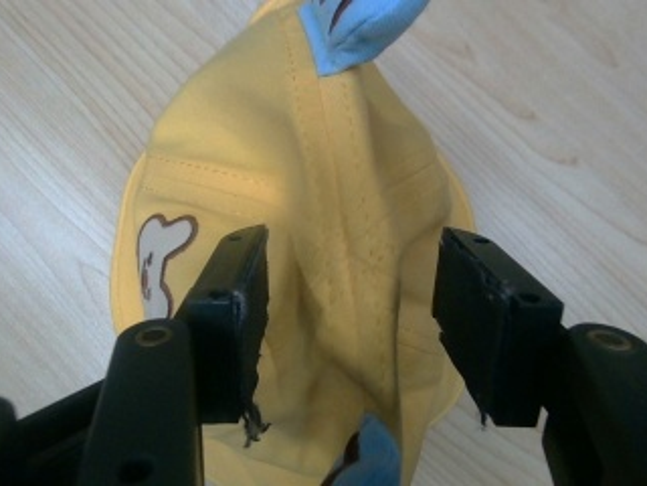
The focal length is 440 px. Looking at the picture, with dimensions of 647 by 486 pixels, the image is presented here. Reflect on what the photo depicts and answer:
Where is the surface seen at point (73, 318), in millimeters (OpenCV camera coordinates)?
(-121, 37, 207)

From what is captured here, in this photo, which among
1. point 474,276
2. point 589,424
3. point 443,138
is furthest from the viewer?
point 443,138

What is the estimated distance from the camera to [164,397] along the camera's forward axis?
0.057 metres

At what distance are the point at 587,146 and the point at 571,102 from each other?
2.6 centimetres

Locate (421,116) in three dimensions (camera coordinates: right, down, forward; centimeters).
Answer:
(5.2, -6.7, 23.4)

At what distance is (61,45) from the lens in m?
0.217

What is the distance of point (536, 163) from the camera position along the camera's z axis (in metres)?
0.239

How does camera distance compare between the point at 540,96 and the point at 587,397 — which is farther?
the point at 540,96

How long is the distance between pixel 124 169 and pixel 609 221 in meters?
0.257

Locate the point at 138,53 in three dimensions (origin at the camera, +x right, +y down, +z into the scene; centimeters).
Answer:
(-9.5, -9.7, 22.1)

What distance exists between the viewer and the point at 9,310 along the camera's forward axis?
204 mm

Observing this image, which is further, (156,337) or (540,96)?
(540,96)

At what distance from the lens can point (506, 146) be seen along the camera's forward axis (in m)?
0.238

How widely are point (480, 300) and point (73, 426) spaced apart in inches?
2.75

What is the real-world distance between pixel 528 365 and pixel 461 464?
0.176m

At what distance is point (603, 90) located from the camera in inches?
9.74

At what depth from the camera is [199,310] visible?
0.072 m

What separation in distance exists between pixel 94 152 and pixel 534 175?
9.03 inches

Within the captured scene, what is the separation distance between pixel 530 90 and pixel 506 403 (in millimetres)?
216

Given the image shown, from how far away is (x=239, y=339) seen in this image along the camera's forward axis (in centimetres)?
7.4

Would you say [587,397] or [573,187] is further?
[573,187]

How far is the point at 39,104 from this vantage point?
214mm

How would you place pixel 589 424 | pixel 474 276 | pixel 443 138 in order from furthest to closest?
pixel 443 138 → pixel 474 276 → pixel 589 424
